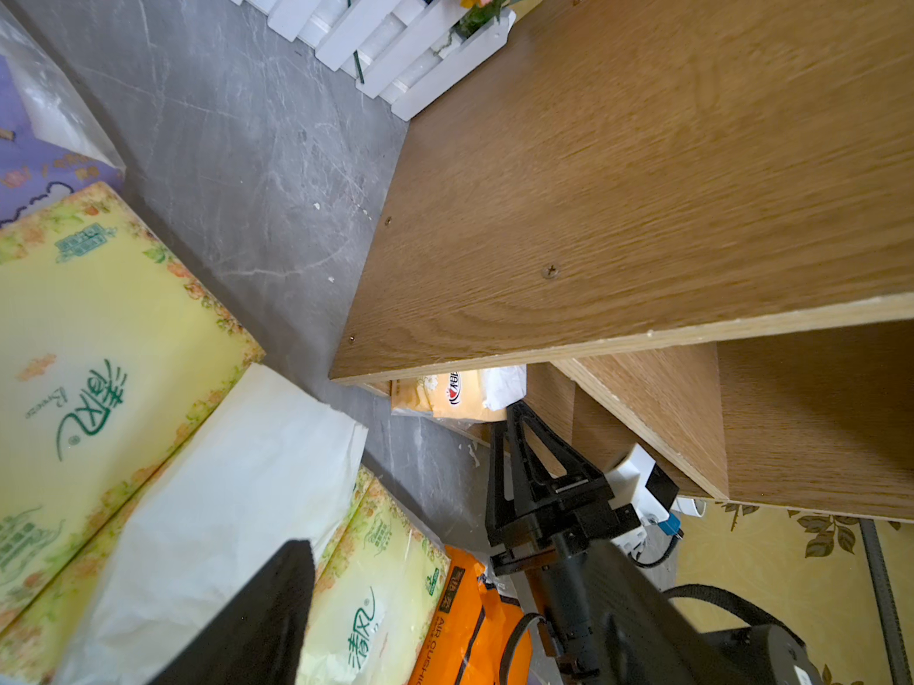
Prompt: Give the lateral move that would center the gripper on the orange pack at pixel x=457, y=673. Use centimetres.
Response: right by 0.9 centimetres

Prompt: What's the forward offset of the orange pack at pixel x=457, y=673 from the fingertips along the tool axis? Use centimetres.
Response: roughly 5.9 centimetres

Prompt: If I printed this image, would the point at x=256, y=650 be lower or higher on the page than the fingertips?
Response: lower

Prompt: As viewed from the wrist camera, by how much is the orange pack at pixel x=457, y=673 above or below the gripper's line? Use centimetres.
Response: down by 17.7 centimetres

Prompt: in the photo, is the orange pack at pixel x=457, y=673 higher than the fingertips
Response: no

